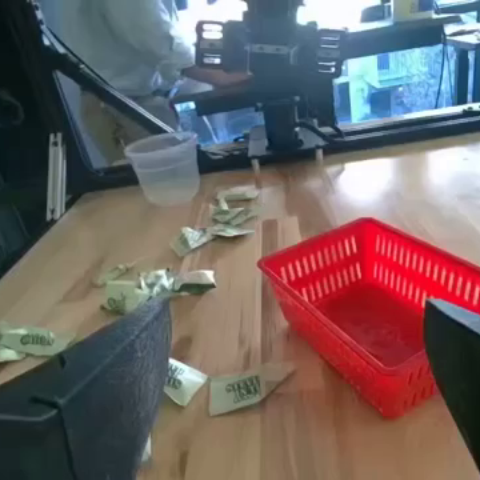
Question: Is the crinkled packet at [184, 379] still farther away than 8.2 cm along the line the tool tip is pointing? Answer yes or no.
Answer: yes

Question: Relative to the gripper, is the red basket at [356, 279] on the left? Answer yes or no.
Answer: no

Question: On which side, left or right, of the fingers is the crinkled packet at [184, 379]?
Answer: left

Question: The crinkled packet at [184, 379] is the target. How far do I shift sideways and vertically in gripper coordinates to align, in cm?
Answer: left 6.6, then down 14.7

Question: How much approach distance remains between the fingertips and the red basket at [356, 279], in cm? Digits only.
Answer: 25.4

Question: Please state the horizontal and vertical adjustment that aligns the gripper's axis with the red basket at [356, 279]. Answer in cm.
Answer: right 7.4, then down 11.1

